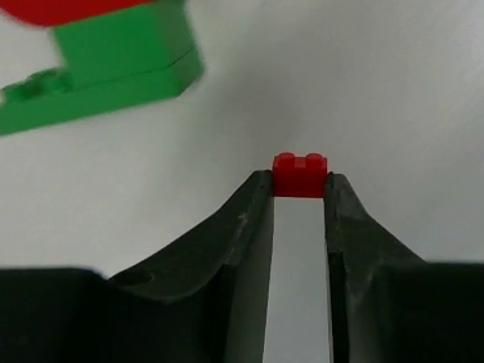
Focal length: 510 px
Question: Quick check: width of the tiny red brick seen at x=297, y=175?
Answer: 1.5 cm

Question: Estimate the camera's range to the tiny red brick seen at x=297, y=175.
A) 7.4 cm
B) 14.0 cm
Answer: B

